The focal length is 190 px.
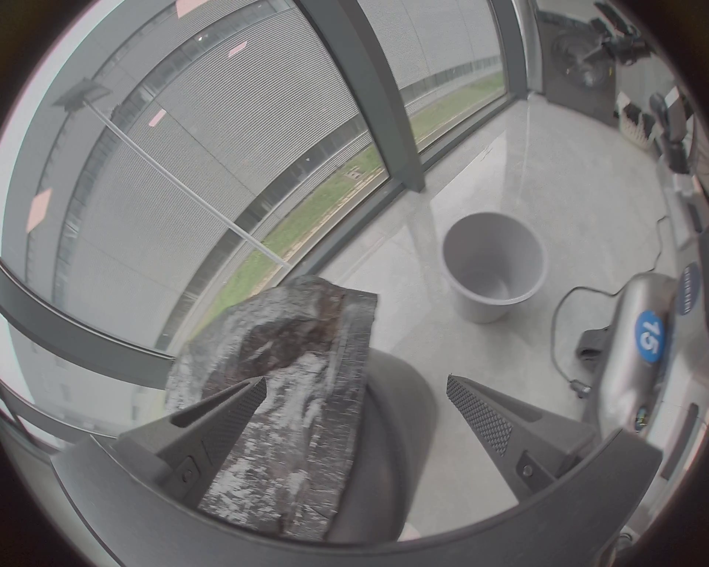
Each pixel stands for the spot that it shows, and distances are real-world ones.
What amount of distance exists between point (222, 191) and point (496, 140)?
4.360 ft

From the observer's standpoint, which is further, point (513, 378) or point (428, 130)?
point (428, 130)

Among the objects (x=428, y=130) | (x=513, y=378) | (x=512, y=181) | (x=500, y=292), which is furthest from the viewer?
(x=428, y=130)

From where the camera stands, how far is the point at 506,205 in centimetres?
58.5

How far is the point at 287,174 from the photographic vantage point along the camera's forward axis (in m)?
0.596

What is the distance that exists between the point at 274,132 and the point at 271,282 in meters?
0.602

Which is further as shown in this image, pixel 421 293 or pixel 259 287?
pixel 259 287

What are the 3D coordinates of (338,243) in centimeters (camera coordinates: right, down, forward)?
(-7.2, -17.7, 82.2)

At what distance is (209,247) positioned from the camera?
576 mm

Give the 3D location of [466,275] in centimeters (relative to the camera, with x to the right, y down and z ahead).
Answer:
(34.6, -2.8, 53.7)

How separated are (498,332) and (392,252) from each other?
1.497ft

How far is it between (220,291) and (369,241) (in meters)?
0.665

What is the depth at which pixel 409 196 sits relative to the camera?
814 millimetres

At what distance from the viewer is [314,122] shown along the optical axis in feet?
1.721

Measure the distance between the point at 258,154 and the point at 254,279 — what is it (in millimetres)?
494

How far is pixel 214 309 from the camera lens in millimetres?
724

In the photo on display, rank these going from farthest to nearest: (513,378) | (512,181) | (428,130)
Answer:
(428,130) → (512,181) → (513,378)

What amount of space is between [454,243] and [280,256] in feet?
2.179

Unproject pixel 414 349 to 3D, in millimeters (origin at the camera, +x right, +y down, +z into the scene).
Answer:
(179, 193, 539)

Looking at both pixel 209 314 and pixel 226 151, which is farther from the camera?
pixel 209 314

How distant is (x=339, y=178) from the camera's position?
0.721 m

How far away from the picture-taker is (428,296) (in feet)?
1.937

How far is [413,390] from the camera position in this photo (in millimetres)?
485
